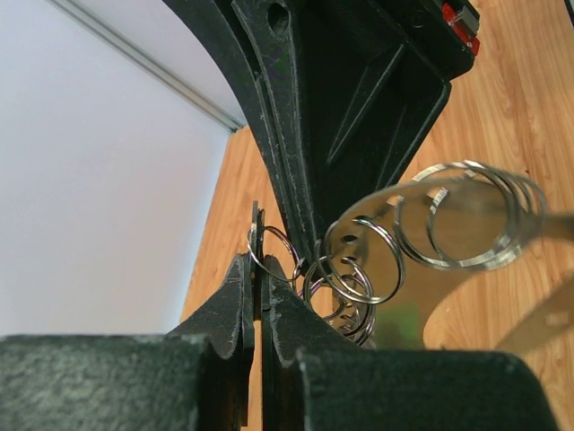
Q: Along the viewing direction, how far away is the spot at pixel (567, 330)?
a) 7 inches
b) 13 inches
A: b
Q: Straight-line distance, the spot at pixel (120, 304) to the spot at pixel (251, 67)?
a) 18 inches
b) 12 inches
c) 28 inches
A: c
Q: So how far away from us is the spot at pixel (120, 304) in this picture?
a) 17 inches
b) 28 inches
c) 10 inches
d) 49 inches
A: b
Q: What distance separates the spot at pixel (500, 286) from the camera?
a) 7 inches
b) 15 inches
A: b
Q: i need the depth for the spot at pixel (205, 270)
a) 31 inches
b) 56 inches
c) 183 inches
d) 102 inches
A: a
Q: Distance of the spot at pixel (36, 376) from camera < 3 inches?
a) No
b) Yes
A: b
